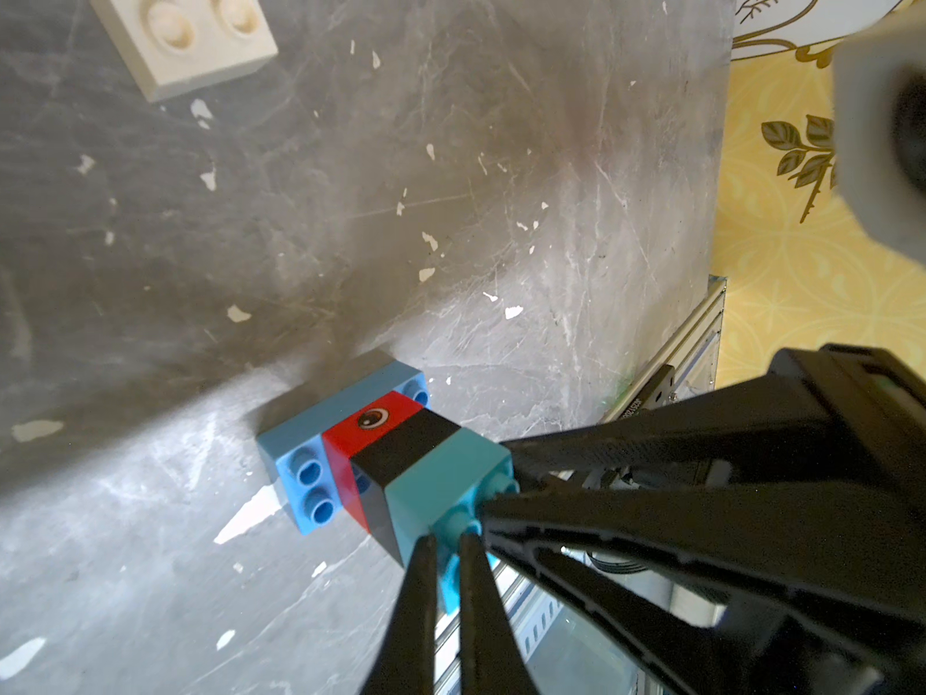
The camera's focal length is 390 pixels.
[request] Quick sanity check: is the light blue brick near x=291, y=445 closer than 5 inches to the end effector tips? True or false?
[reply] true
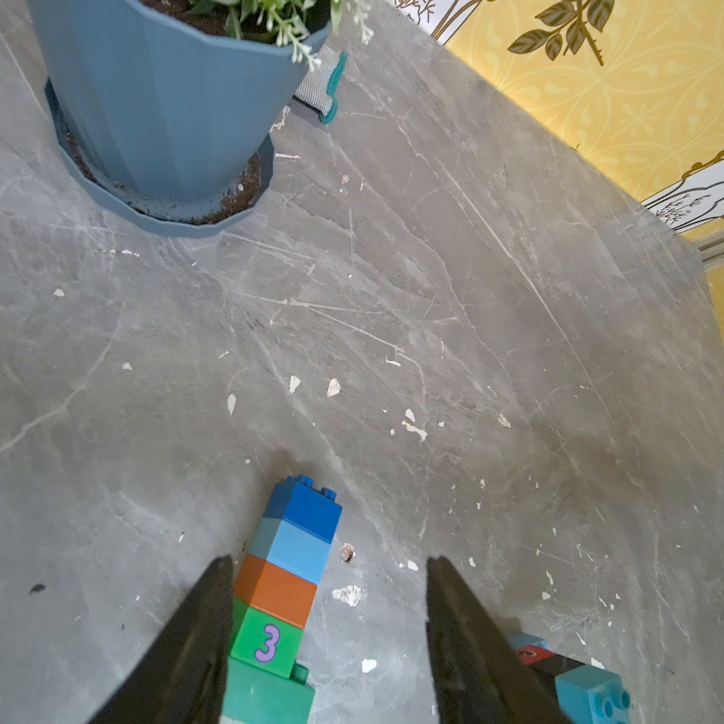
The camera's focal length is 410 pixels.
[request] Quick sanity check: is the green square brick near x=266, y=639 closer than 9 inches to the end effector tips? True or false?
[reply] true
